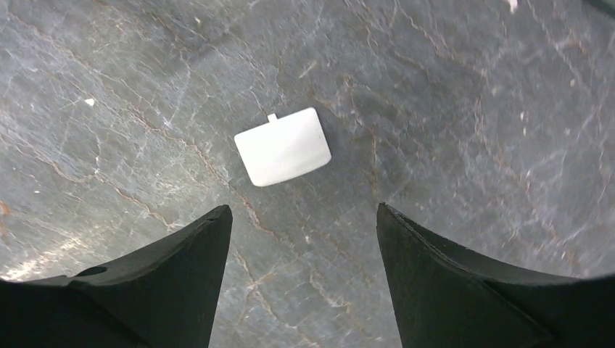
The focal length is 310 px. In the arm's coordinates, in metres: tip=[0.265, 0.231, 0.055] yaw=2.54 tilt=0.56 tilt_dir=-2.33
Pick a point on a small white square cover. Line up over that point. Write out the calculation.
Small white square cover: at (283, 146)
Where the gripper would land: (296, 178)
Gap right in the image ≈ -0.008 m
Gap up in the image ≈ 0.022 m
Image right, in the arm's axes = (cos(yaw), sin(yaw)) = (cos(2.54), sin(2.54)) = (-0.824, 0.566)
Image up, in the arm's axes = (-sin(yaw), cos(yaw)) = (-0.566, -0.824)
Move = gap right × image right + gap up × image up = -0.008 × (-0.824, 0.566) + 0.022 × (-0.566, -0.824) = (-0.006, -0.023) m
Goal = tip + move = (0.265, 0.231) + (-0.006, -0.023) = (0.259, 0.208) m
Length of the move = √((-0.006)² + (-0.023)²) = 0.024 m
Already lined up (within 0.02 m)? 0.024 ≥ 0.02, so no
